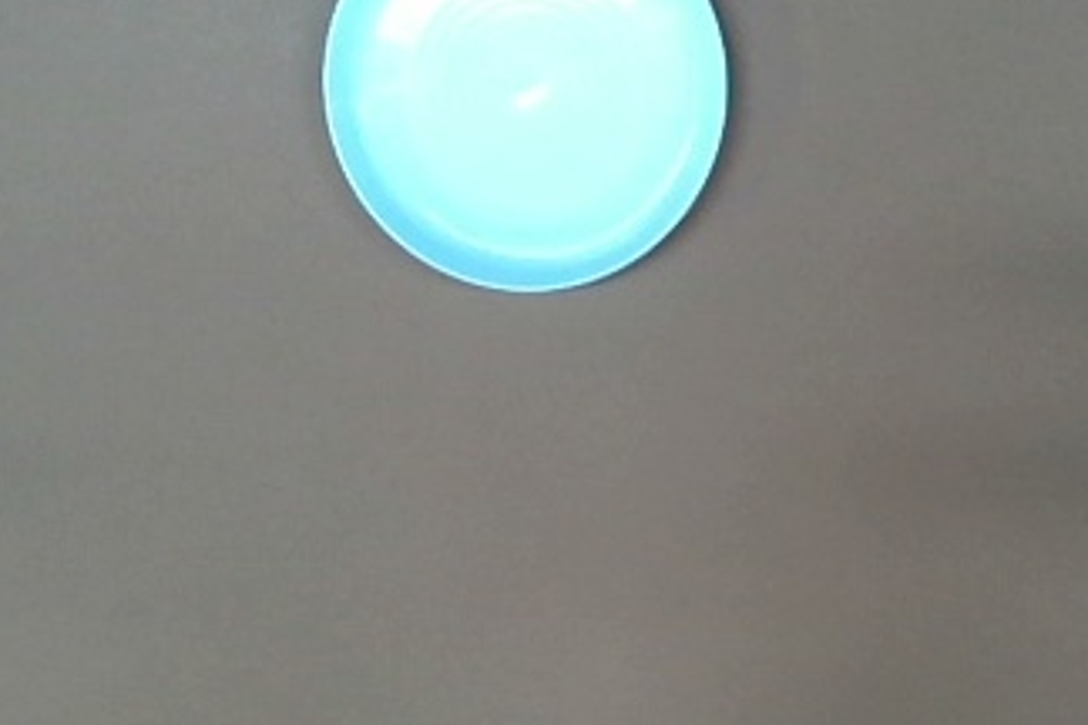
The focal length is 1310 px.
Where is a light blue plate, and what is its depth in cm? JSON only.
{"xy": [525, 48], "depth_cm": 60.0}
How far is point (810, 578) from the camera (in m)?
0.651
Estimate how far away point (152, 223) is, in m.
0.636
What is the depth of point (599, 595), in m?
0.660
